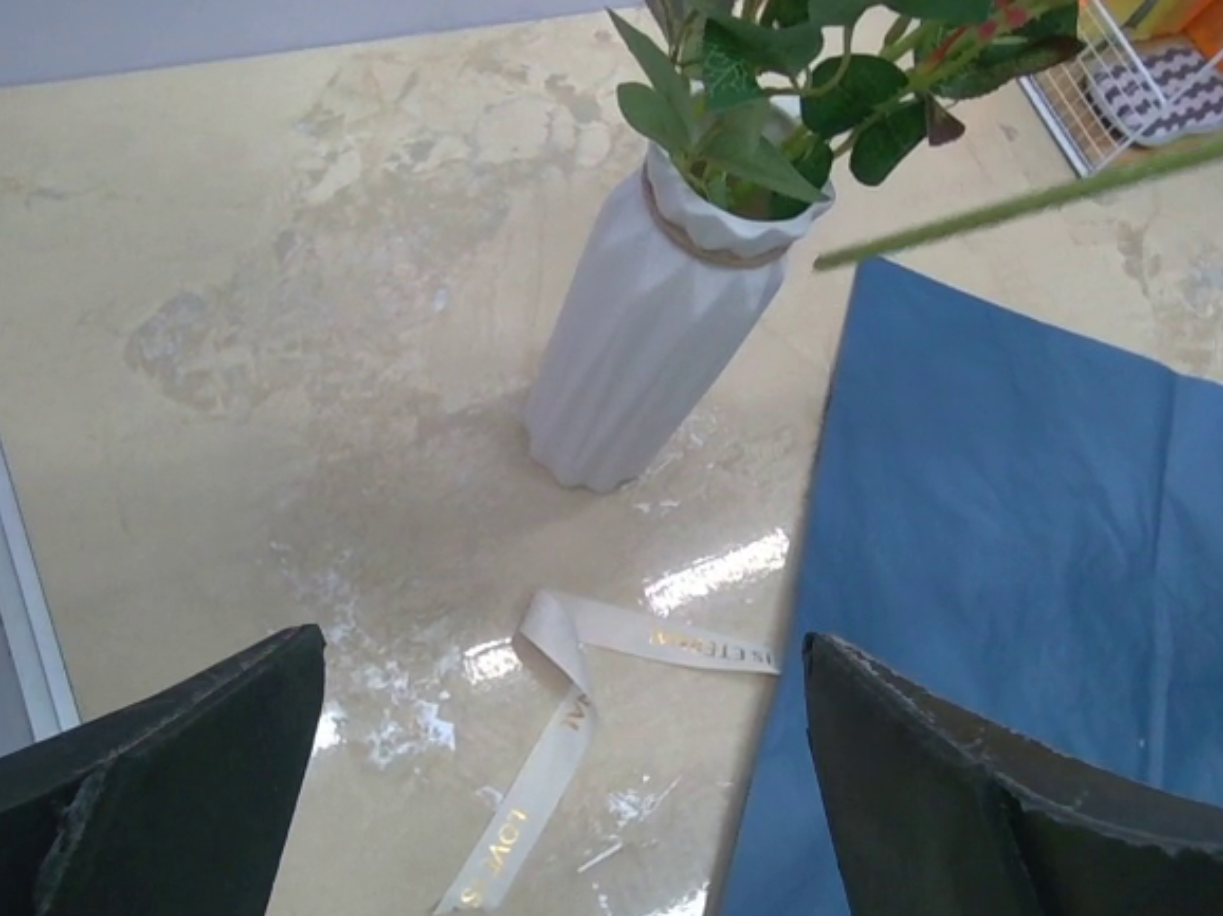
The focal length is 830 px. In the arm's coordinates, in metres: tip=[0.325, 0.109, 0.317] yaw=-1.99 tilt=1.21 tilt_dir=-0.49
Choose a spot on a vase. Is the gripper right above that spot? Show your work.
Vase: at (680, 276)
Going straight down, the gripper lands at: (467, 767)
Gap right in the image ~ 0.054 m
Gap up in the image ~ 0.156 m
Image right, in the arm's axes = (cos(yaw), sin(yaw)) = (cos(-1.99), sin(-1.99)) = (-0.407, -0.913)
Image up, in the arm's axes = (-sin(yaw), cos(yaw)) = (0.913, -0.407)
Move = gap right * image right + gap up * image up = 0.054 * (-0.407, -0.913) + 0.156 * (0.913, -0.407) = (0.120, -0.113) m
Goal = tip + move = (0.325, 0.109) + (0.120, -0.113) = (0.445, -0.004) m
Distance to move = sqrt(0.120**2 + (-0.113)**2) = 0.165 m
Lined up (within 0.02 m)? 0.165 >= 0.02, so no
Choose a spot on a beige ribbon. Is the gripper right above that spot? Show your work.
Beige ribbon: at (561, 623)
Going straight down, the gripper lands at: (467, 767)
Gap right in the image ~ 0.045 m
Gap up in the image ~ 0.074 m
Image right, in the arm's axes = (cos(yaw), sin(yaw)) = (cos(-1.99), sin(-1.99)) = (-0.407, -0.913)
Image up, in the arm's axes = (-sin(yaw), cos(yaw)) = (0.913, -0.407)
Move = gap right * image right + gap up * image up = 0.045 * (-0.407, -0.913) + 0.074 * (0.913, -0.407) = (0.049, -0.071) m
Goal = tip + move = (0.325, 0.109) + (0.049, -0.071) = (0.374, 0.038) m
Distance to move = sqrt(0.049**2 + (-0.071)**2) = 0.086 m
Lined up (within 0.02 m)? 0.086 >= 0.02, so no
